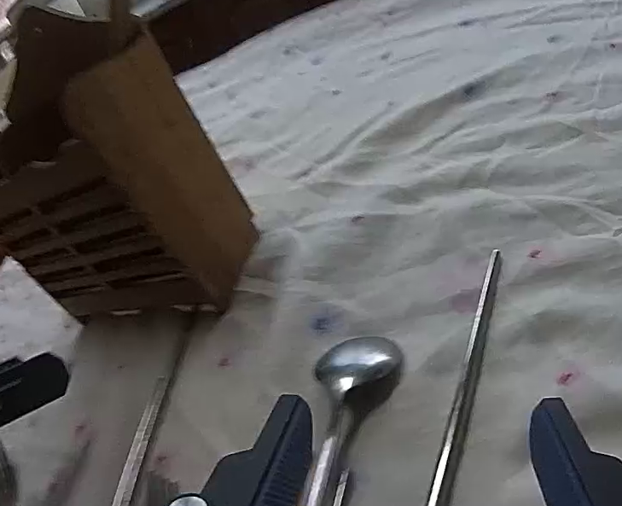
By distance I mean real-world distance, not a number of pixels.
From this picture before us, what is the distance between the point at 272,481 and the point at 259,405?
5.03 inches

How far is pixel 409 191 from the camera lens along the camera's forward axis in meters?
0.265

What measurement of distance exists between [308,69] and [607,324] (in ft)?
1.199

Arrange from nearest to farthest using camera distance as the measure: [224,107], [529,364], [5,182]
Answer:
1. [529,364]
2. [5,182]
3. [224,107]

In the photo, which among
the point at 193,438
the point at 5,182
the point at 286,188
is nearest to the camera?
the point at 193,438

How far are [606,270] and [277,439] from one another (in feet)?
0.470

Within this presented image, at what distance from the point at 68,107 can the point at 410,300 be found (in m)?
0.166

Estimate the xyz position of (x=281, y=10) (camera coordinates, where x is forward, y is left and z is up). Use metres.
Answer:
(1.230, 0.097, 0.607)

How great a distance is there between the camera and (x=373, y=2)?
1.602ft

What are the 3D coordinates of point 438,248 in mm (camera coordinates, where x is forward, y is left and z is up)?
(227, -56, 2)

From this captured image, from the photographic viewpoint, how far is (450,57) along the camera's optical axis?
0.353 metres

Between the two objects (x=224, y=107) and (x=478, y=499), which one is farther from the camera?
(x=224, y=107)

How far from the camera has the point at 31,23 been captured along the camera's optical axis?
245 mm

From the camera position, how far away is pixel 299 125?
1.240 ft

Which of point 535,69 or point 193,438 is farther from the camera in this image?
point 535,69

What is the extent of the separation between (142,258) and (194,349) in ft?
0.172

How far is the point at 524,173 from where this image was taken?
23.4 centimetres

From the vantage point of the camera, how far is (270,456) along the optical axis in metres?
0.093

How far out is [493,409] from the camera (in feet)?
0.532

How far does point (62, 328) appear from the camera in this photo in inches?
13.52

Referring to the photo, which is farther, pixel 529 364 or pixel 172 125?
pixel 172 125

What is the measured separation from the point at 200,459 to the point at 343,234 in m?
0.129

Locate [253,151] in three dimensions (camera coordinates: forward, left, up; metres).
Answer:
(0.382, 0.043, 0.074)
